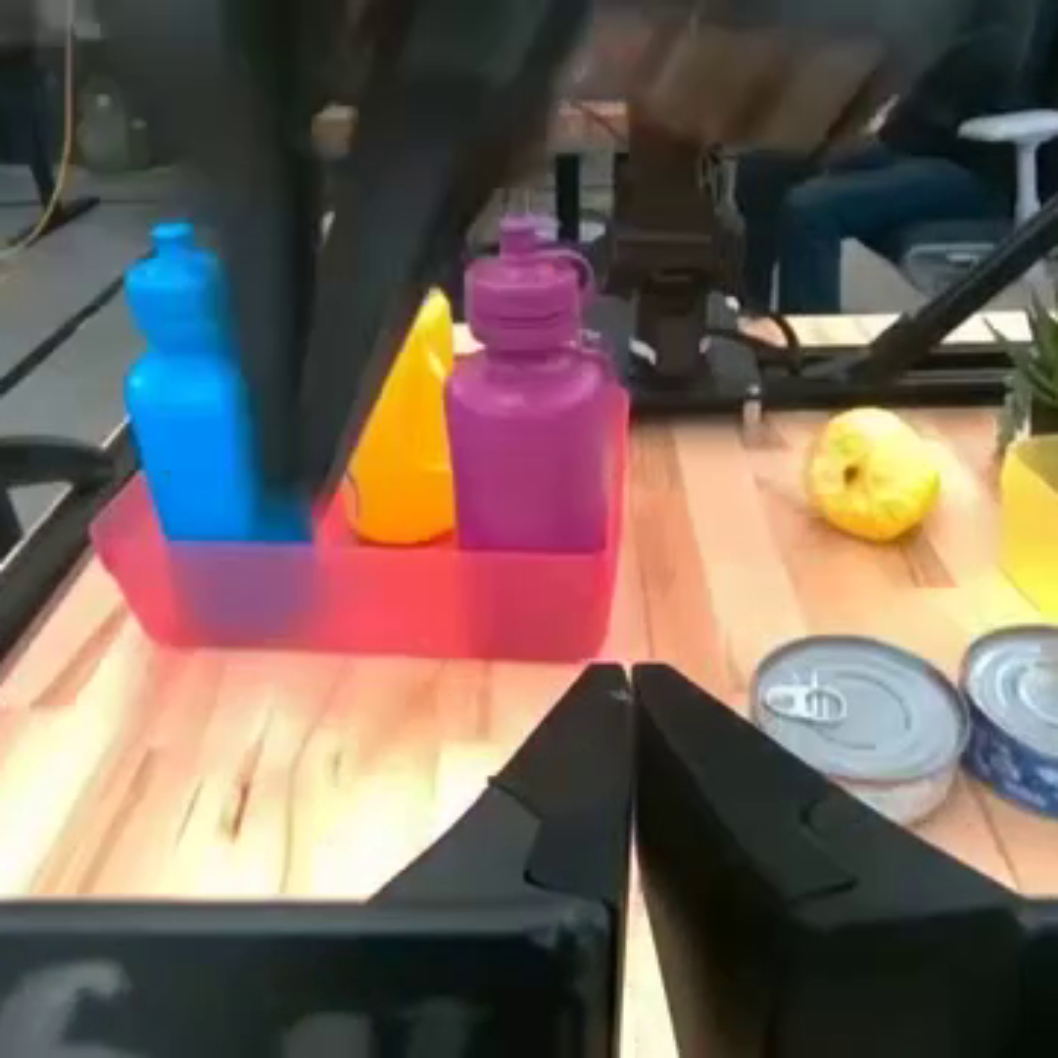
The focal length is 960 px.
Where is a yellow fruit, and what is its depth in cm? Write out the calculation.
Location: (871, 459)
Opposite edges: (815, 445), (933, 504)
Apparent size = √((933 - 815)² + (504 - 445)²) = 132 px
Real size ≈ 7.1 cm
Distance = focal length · real size / apparent size = 960 · 7.1 / 132 = 51.6 cm
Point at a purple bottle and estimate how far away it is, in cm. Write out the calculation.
Location: (530, 392)
Opposite edges: (531, 218), (531, 551)
Apparent size = 551 - 218 = 333 px
Real size ≈ 14.1 cm
Distance = focal length · real size / apparent size = 960 · 14.1 / 333 = 40.6 cm
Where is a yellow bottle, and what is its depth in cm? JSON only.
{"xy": [401, 483], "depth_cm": 51.4}
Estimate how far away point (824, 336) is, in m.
0.788
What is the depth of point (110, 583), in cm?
52.3
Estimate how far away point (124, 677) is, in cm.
45.9
